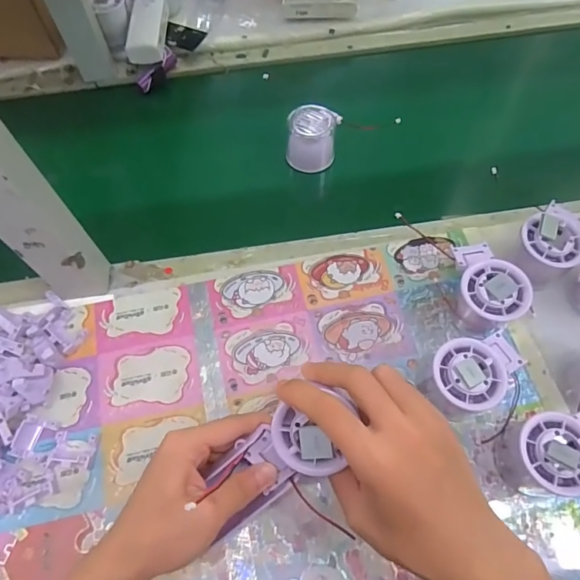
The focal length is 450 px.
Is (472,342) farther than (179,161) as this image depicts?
No

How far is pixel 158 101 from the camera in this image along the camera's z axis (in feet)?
2.058

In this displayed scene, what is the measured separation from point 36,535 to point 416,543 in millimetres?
297

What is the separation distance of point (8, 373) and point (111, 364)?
0.080m

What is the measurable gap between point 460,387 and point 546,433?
2.72 inches

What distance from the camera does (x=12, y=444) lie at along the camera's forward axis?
1.221 ft

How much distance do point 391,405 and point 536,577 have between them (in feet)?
0.382

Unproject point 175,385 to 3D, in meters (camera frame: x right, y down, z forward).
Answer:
(-0.104, 0.087, 0.408)

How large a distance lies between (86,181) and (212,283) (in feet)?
0.945

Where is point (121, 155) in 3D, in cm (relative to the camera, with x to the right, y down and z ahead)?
(-23.7, -18.8, 63.1)

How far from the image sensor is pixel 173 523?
275mm

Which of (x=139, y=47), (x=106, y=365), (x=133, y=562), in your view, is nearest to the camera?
(x=133, y=562)

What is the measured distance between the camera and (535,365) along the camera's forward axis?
1.362ft

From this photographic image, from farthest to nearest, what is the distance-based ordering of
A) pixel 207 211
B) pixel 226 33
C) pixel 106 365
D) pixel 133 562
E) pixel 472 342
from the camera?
1. pixel 207 211
2. pixel 226 33
3. pixel 106 365
4. pixel 472 342
5. pixel 133 562

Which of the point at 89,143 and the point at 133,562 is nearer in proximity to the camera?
the point at 133,562

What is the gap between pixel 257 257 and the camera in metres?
0.480

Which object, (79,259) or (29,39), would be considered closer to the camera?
(79,259)

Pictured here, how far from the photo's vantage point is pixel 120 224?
668mm

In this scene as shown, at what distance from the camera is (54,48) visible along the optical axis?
1.997ft

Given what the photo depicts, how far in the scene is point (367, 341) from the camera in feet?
1.404

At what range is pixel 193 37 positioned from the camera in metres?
0.612

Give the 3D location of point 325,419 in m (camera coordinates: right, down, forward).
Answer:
(0.021, 0.076, 0.265)

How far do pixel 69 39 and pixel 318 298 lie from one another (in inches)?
18.02
